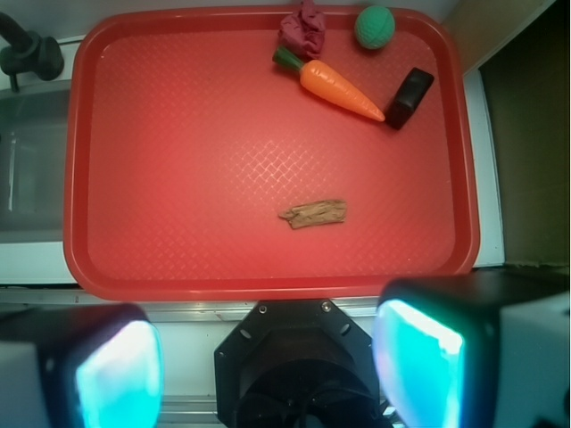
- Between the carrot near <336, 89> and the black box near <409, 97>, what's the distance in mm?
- about 68 millimeters
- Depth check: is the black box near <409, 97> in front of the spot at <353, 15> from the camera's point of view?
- yes
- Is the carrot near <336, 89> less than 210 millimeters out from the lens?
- no
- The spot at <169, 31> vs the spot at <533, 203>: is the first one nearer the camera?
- no
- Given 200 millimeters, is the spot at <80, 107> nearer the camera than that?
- no
